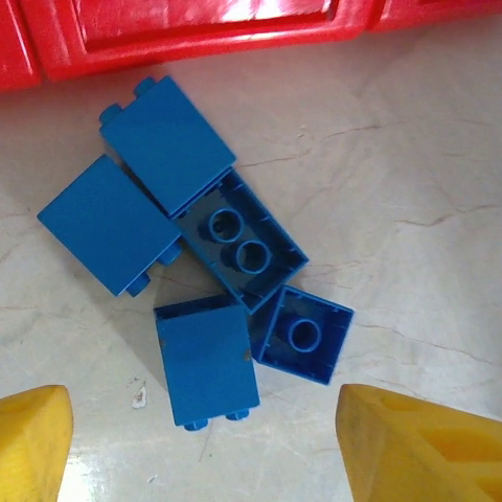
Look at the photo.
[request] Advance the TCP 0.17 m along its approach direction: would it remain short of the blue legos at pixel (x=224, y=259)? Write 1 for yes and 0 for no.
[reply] 0
